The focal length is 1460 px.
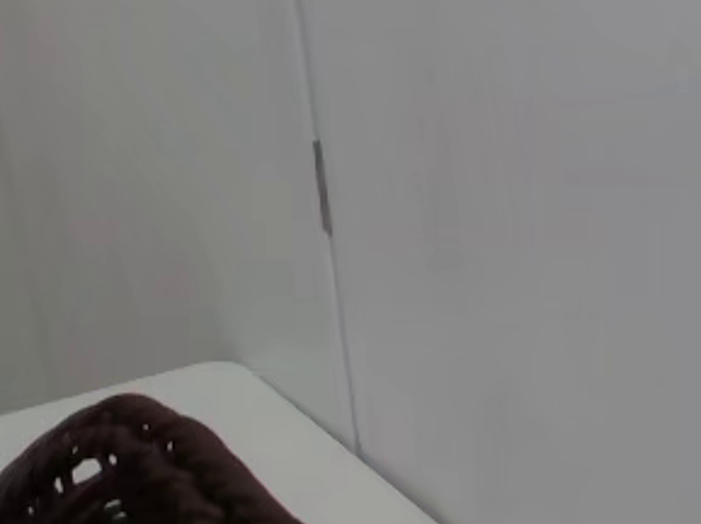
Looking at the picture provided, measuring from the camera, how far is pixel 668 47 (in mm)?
407

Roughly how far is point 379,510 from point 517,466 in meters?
0.134

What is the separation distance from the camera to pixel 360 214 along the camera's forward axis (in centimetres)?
63.6

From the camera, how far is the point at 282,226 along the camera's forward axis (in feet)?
2.388

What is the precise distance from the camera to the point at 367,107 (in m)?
0.598

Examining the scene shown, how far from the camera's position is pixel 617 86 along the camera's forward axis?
43.4 centimetres

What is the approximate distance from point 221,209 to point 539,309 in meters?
0.320

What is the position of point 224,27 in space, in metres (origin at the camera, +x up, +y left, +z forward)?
(0.114, 0.061, 0.719)

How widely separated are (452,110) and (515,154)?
43 millimetres

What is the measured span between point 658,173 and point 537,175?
2.69 inches

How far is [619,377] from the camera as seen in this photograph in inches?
18.64

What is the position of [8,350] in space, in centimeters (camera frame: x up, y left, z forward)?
(-7.6, 29.3, 124.3)

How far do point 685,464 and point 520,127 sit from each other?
0.401ft

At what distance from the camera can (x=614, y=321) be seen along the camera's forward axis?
1.535ft

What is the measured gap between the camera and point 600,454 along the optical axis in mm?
498

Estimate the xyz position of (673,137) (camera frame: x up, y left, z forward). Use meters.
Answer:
(0.034, -0.089, 0.416)

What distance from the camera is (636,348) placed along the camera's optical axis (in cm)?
46.0
